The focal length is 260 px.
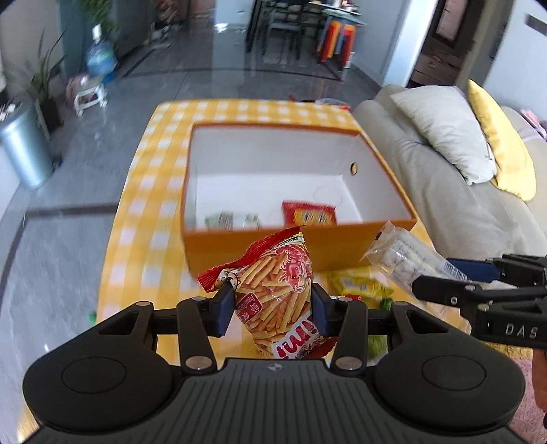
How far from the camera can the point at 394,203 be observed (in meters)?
0.353

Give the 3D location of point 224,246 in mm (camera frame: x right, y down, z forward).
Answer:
(-54, 19, 266)

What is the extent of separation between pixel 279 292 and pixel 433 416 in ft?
0.352

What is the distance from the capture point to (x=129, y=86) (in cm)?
158.7

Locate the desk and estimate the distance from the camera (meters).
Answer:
(144, 219), 0.374 meters

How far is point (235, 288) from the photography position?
0.462 ft

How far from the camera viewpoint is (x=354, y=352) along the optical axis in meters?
0.065

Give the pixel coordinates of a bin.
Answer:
[24,150]

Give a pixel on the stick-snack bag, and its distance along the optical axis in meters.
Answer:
[280,290], 0.138 meters

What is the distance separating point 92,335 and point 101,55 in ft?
7.984

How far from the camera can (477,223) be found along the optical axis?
0.511 metres

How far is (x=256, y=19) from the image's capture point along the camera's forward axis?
7.475 ft

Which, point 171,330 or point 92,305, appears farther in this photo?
point 92,305

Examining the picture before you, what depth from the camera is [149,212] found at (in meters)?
0.385

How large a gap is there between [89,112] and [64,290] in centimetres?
135.6

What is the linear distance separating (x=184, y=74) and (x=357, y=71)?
5.963 feet

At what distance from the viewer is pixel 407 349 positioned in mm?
60

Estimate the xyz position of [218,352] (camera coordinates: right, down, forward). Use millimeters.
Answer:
(-68, 150, 277)

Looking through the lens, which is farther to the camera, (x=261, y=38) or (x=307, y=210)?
(x=261, y=38)

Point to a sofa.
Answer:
(455, 205)

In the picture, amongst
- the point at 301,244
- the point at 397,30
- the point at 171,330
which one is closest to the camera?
the point at 171,330

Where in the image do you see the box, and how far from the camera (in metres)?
(337,246), 0.309 metres
